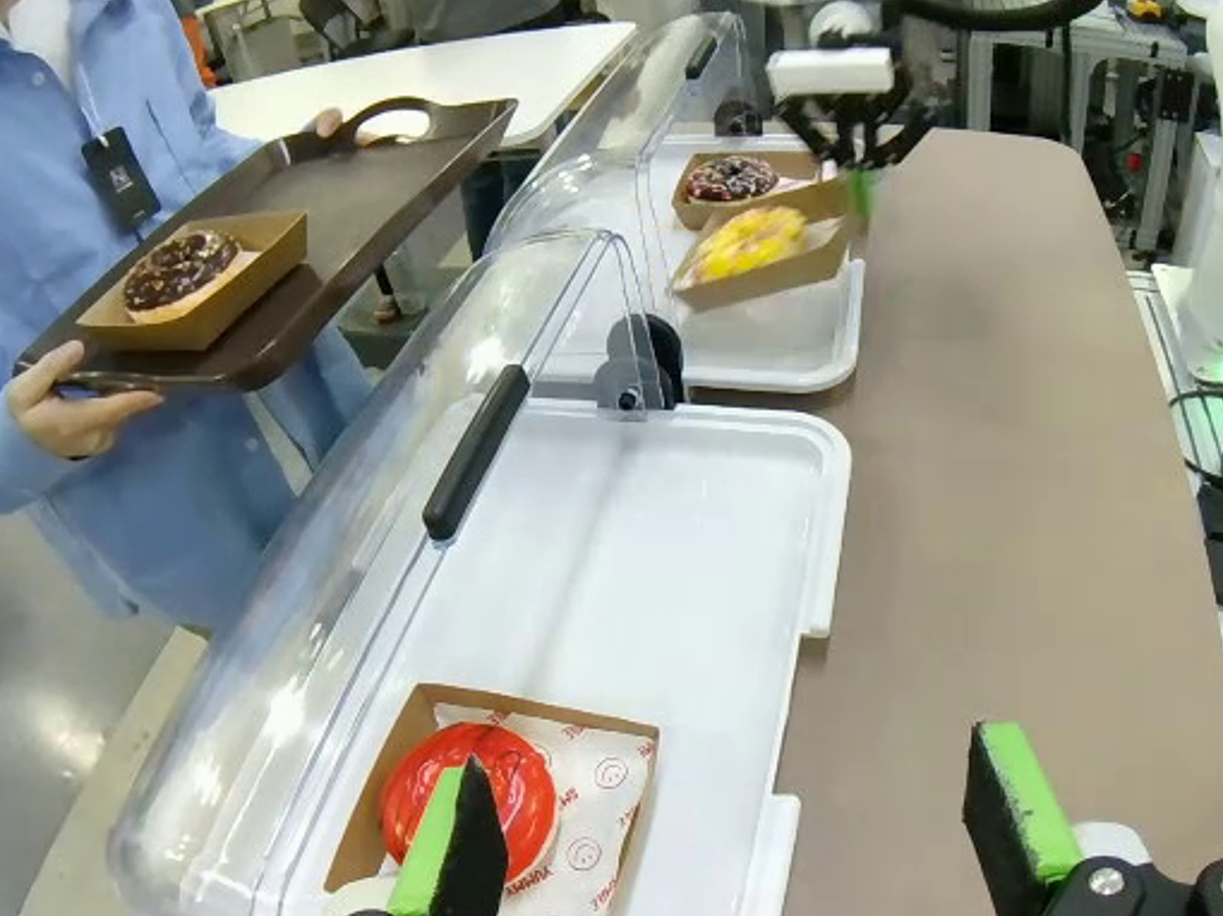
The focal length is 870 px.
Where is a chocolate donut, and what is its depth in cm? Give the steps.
Position in the image: (737, 176)
Opposite edges: (689, 178), (778, 178)
Size in the image = 778 − 689 = 89 px
Actual size ≈ 8.9 cm
Distance = focal length × actual size ÷ size in the image = 870 × 8.9 ÷ 89 = 87.0 cm
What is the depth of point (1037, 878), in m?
0.104
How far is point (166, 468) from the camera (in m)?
0.637
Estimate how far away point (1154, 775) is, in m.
0.406
